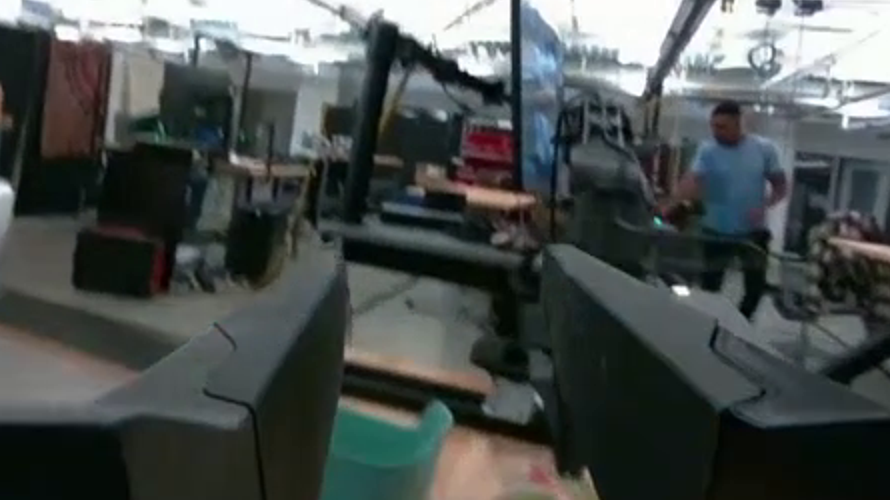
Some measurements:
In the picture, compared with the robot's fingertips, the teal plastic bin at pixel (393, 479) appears lower.
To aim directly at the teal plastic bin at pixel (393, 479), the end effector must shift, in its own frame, down.
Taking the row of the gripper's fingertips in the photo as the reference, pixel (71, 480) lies below it.
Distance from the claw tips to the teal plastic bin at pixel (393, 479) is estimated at 41.0 centimeters.
